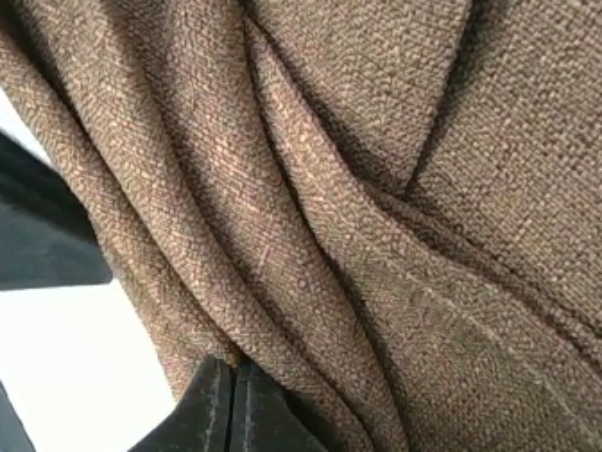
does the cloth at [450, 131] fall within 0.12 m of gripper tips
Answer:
Yes
